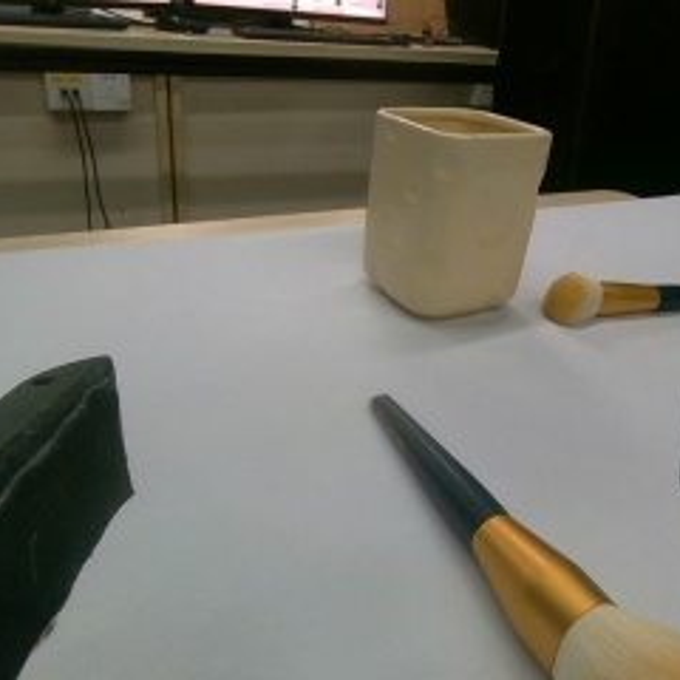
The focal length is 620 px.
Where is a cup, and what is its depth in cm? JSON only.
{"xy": [457, 157], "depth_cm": 31.7}
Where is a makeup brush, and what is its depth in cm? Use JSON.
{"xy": [590, 641], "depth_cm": 15.4}
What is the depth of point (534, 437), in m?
0.275
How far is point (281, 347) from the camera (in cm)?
33.0
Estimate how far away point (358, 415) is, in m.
0.281
